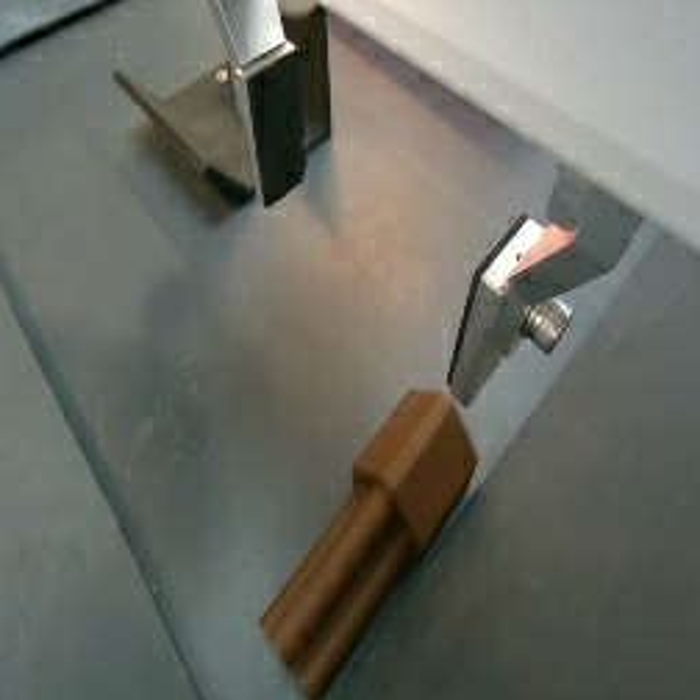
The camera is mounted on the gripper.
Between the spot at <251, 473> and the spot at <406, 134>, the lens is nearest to the spot at <251, 473>.
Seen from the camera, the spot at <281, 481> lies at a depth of 21.0 cm.
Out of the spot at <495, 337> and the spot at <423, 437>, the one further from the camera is the spot at <423, 437>.
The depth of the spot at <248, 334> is 24.9 cm.
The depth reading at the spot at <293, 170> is 16.6 cm.
